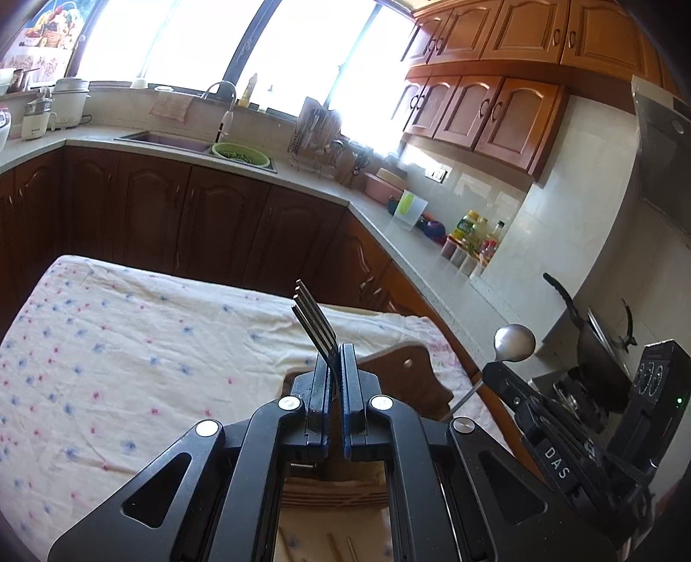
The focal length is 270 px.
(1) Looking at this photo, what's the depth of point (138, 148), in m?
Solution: 0.760 metres
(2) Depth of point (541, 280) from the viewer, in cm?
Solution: 63.3 centimetres
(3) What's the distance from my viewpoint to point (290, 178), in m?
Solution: 1.122 metres
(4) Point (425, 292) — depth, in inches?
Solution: 26.4 inches
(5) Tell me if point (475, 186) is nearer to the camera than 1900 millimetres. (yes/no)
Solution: yes
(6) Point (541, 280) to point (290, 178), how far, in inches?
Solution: 42.0 inches
